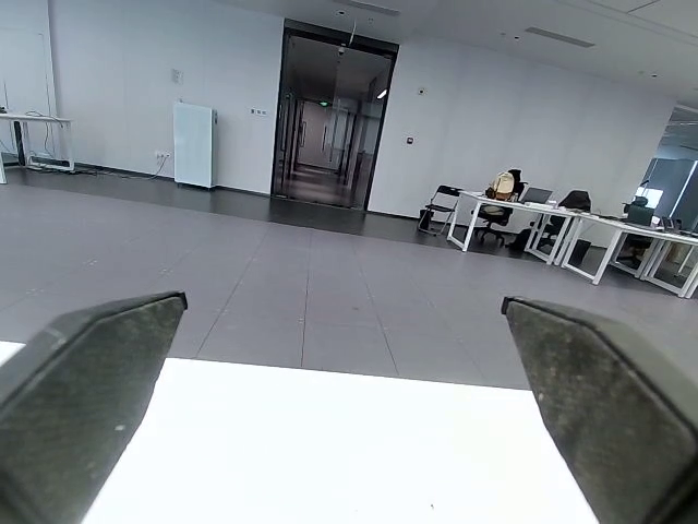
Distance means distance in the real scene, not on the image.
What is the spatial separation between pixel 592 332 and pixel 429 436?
0.333 metres

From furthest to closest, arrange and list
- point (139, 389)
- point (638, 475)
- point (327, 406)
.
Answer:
point (327, 406), point (139, 389), point (638, 475)

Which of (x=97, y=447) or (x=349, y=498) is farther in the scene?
(x=349, y=498)

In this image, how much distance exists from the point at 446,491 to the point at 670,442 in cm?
30.9

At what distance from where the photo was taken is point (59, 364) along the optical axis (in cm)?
5.6

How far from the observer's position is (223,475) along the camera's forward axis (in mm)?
281

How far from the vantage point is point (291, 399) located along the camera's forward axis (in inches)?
14.64

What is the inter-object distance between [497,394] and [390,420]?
168mm

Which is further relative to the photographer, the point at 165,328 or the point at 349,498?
the point at 349,498

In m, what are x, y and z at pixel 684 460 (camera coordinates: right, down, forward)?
(0.047, 0.025, 0.045)

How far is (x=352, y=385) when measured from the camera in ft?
1.343

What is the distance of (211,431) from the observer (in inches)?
12.52

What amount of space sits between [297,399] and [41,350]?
0.339m

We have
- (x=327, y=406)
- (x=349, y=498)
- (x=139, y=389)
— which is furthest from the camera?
(x=327, y=406)

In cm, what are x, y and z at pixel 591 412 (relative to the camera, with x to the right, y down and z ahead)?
(4.8, 2.6, 6.5)

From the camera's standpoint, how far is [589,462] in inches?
2.57

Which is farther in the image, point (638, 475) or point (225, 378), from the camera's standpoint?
point (225, 378)

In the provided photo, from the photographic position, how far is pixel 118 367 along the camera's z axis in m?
0.071

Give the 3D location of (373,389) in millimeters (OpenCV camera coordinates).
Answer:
(31, 134, 409)

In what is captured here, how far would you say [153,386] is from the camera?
0.283ft

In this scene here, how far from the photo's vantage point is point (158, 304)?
0.086m

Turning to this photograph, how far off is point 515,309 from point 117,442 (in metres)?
0.102

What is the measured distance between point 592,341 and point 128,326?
9.7cm
